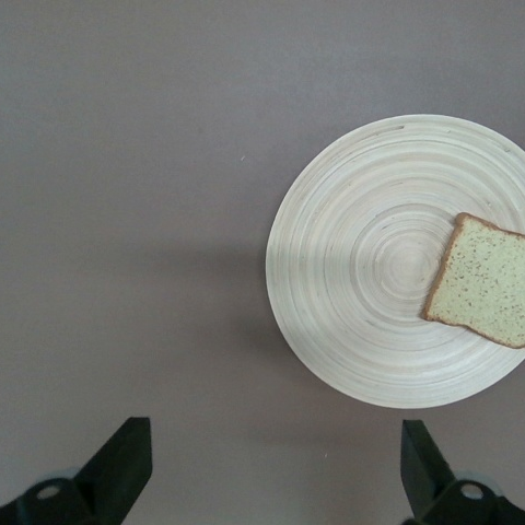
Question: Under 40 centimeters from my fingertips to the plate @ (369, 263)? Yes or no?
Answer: Yes.

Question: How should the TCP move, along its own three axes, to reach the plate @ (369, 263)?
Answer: Right: 7.7 centimeters / up: 4.2 centimeters / forward: 28.7 centimeters.

